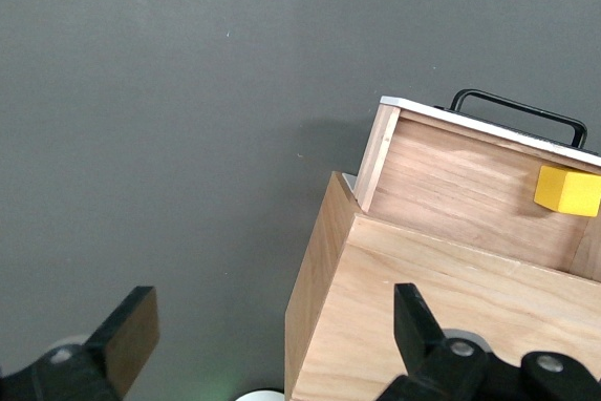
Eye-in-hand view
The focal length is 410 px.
Estimate the left/right move needed to align the gripper with the yellow block @ x=566, y=190. Use centimeters.
=> 31 centimetres to the right
How far away along the pointing direction is the yellow block @ x=566, y=190 from the gripper fingertips, in centimeters?
=> Roughly 30 centimetres
